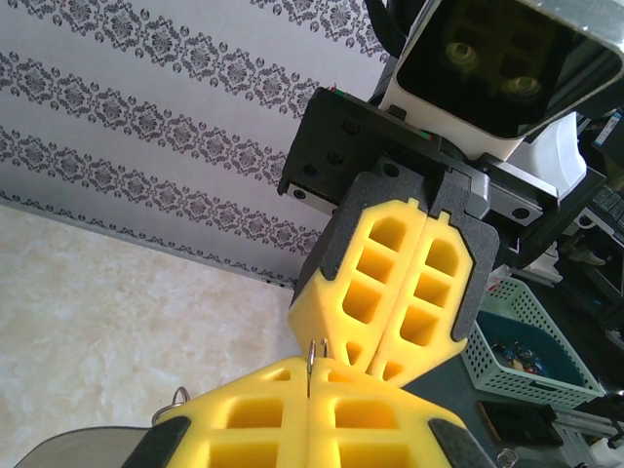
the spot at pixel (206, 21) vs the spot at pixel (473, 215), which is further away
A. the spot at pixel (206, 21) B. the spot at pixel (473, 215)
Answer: A
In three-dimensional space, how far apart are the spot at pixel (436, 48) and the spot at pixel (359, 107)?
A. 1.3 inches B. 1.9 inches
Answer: A
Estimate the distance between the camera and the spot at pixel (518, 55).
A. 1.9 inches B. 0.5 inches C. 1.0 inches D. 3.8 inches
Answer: D
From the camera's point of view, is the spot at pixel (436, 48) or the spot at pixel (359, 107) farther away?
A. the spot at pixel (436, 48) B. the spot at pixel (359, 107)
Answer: B
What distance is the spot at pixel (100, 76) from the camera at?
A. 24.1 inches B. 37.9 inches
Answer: A
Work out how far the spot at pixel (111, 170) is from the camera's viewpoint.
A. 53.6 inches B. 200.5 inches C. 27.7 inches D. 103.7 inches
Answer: C
